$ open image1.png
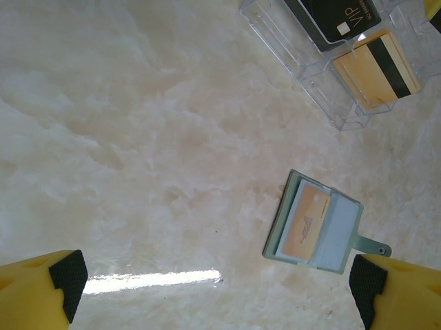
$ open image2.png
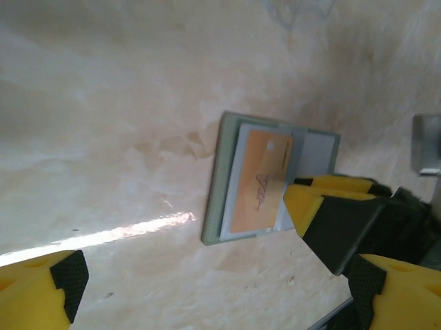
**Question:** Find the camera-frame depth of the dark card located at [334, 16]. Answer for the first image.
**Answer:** approximately 247 mm

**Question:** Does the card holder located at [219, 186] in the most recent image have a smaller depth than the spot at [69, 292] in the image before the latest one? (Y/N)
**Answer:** N

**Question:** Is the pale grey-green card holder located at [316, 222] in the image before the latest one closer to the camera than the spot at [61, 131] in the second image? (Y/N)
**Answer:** N

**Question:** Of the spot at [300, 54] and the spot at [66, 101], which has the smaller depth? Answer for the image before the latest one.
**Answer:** the spot at [66, 101]

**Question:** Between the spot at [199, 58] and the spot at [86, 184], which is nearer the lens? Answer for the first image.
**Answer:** the spot at [86, 184]

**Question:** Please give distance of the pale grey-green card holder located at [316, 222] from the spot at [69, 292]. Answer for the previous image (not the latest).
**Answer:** approximately 306 mm

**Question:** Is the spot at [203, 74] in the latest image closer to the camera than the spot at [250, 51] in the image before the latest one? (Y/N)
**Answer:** Y

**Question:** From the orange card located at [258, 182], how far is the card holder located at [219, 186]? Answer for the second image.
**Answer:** approximately 39 mm

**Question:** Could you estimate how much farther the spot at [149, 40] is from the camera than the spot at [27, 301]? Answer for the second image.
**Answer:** approximately 88 mm

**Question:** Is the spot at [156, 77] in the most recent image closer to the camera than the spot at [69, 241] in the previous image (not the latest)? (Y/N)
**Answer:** Y

